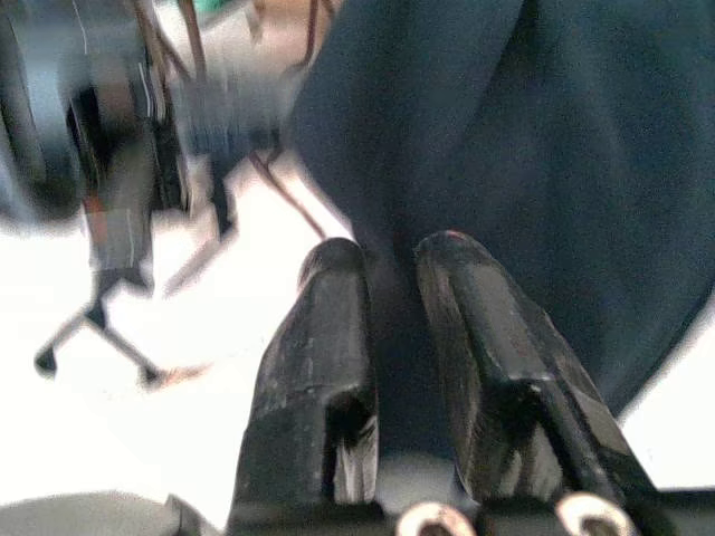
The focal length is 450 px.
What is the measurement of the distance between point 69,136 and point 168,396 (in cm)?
88.0

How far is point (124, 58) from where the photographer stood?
0.386ft

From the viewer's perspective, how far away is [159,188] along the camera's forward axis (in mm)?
136

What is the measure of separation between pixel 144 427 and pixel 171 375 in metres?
0.10

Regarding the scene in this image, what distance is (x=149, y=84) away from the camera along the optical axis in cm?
12.4

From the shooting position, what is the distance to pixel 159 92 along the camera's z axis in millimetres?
128

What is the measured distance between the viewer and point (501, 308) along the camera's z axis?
67 mm

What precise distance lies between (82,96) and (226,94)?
3.9cm

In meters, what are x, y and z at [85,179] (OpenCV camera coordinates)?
(-0.072, -0.022, 0.118)

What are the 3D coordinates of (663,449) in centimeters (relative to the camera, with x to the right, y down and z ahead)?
(47.9, 29.5, 70.6)

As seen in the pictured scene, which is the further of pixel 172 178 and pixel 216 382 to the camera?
pixel 216 382

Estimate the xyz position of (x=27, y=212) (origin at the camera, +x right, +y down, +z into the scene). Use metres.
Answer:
(-0.085, -0.013, 0.114)

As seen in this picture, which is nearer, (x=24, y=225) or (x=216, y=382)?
(x=24, y=225)

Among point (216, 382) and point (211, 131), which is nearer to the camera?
point (211, 131)

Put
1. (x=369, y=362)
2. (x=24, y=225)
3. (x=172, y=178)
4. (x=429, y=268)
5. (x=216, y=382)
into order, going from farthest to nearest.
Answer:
(x=216, y=382) > (x=172, y=178) > (x=24, y=225) > (x=429, y=268) > (x=369, y=362)

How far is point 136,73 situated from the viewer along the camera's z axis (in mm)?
120

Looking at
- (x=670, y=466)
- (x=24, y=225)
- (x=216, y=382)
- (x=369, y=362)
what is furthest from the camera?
(x=216, y=382)

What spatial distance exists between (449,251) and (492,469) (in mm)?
36

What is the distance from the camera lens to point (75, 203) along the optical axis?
0.12 m

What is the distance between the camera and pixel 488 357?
0.06 m

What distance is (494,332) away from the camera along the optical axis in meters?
0.06

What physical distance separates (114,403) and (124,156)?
0.94m
